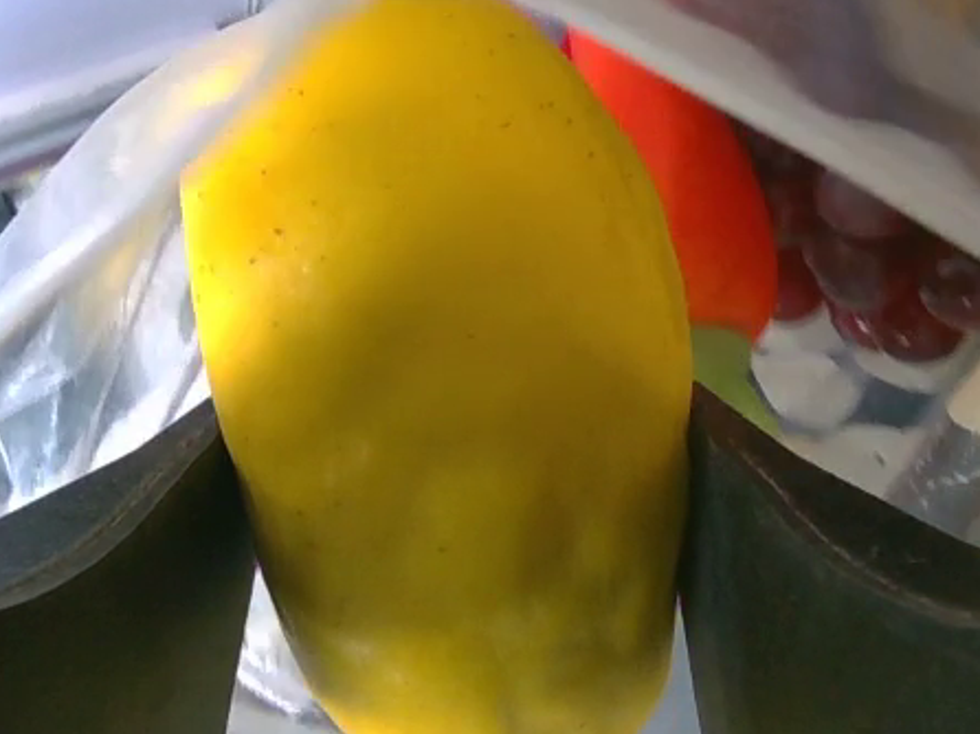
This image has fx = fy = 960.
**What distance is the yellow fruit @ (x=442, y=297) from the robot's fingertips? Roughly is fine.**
The yellow fruit @ (x=442, y=297) is 0.05 meters away.

